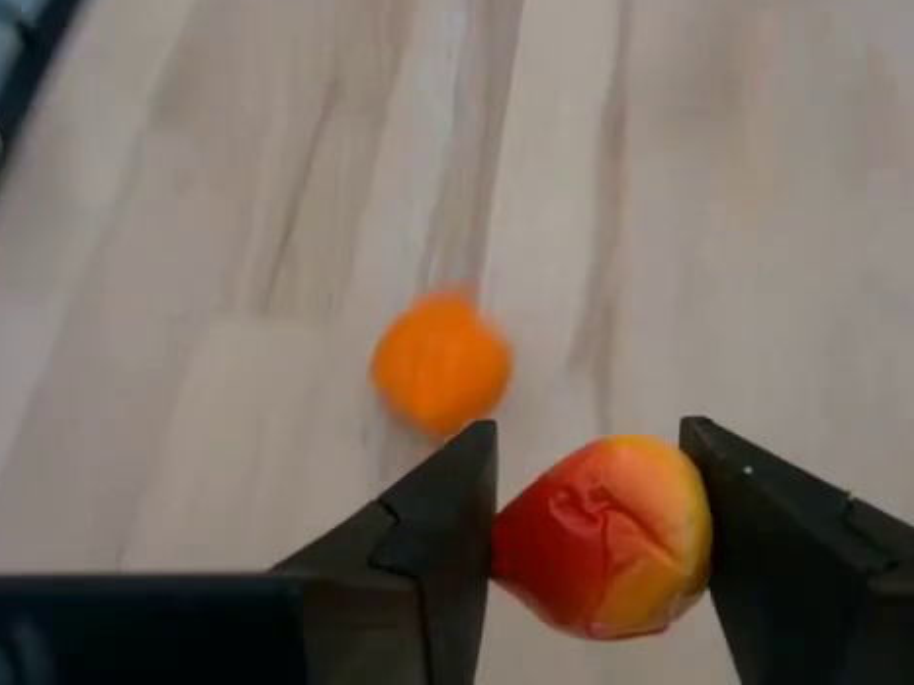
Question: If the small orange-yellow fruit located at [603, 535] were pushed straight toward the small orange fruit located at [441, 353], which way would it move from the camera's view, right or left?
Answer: left

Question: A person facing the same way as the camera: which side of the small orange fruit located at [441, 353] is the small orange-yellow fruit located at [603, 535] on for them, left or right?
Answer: right

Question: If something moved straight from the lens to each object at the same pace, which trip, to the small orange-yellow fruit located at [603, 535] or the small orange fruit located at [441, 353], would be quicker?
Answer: the small orange-yellow fruit

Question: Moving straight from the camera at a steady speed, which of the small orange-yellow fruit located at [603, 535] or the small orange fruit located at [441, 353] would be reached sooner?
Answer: the small orange-yellow fruit

